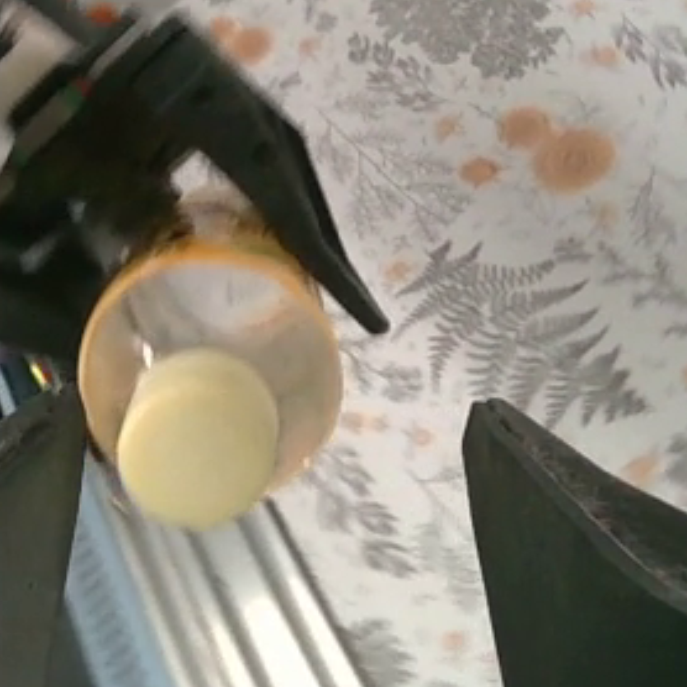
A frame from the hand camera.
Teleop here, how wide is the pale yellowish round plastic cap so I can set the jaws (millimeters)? 29 mm
